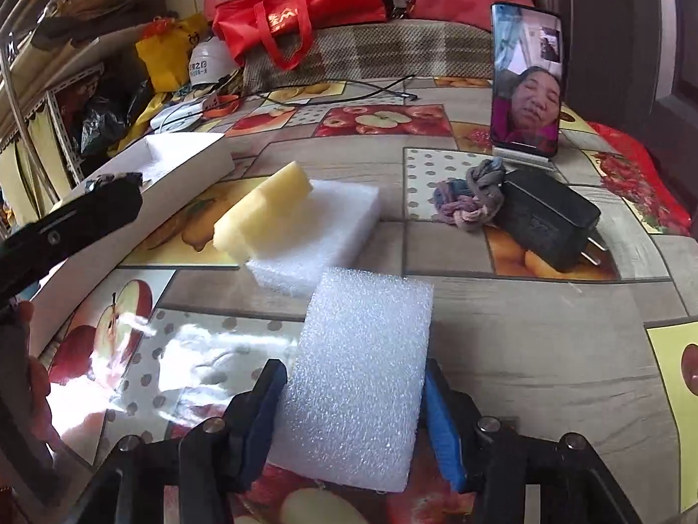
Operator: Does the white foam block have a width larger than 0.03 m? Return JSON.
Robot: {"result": true}
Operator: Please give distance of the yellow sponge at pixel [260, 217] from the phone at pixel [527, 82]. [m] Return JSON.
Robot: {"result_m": 0.274}
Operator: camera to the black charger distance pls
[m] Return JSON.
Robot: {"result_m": 0.152}
